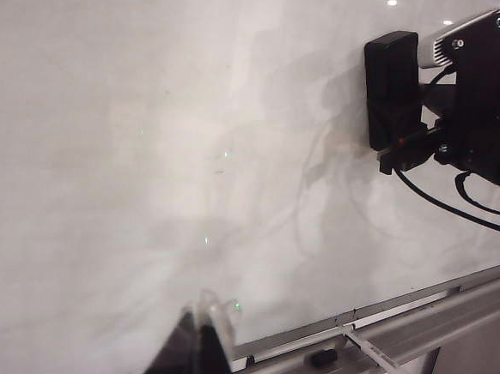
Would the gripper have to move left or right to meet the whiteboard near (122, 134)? Left
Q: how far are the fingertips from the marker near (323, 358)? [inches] 14 in
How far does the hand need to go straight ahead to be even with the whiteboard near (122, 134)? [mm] 113 mm
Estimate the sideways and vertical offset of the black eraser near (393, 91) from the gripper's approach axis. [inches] Right: 6 in, then up: 3 in
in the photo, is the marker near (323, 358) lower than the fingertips Yes
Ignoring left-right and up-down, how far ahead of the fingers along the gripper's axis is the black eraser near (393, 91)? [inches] 9 in
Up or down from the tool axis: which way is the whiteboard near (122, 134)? Up
